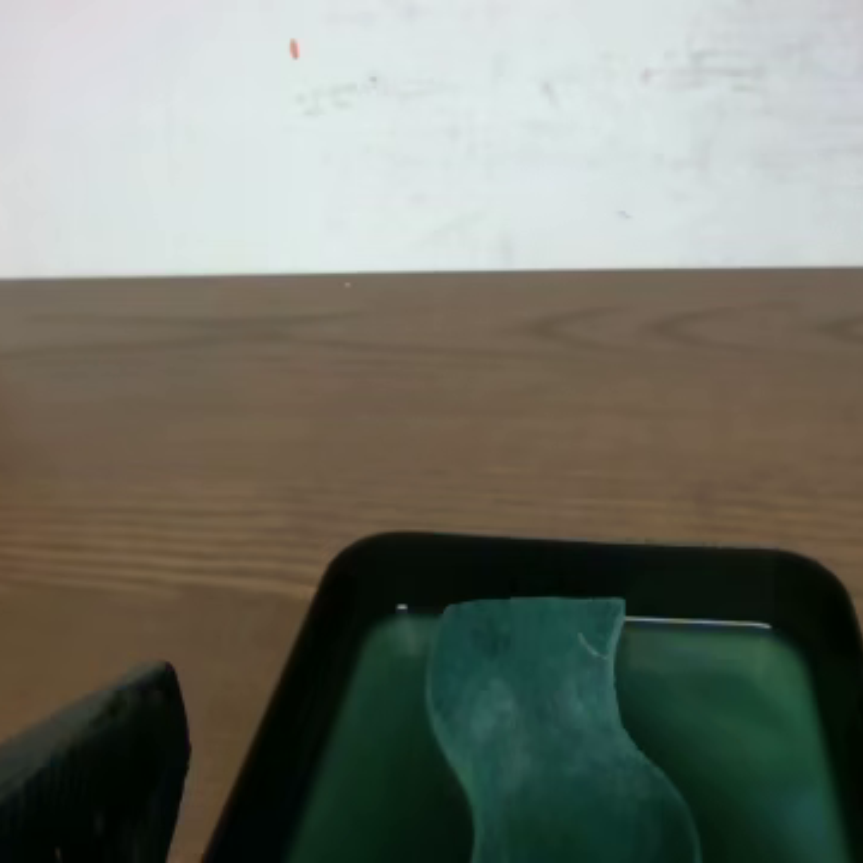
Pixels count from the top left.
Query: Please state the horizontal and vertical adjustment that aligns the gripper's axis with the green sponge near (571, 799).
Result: Right: 17 mm / down: 123 mm.
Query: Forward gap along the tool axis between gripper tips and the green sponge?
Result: About 85 mm.
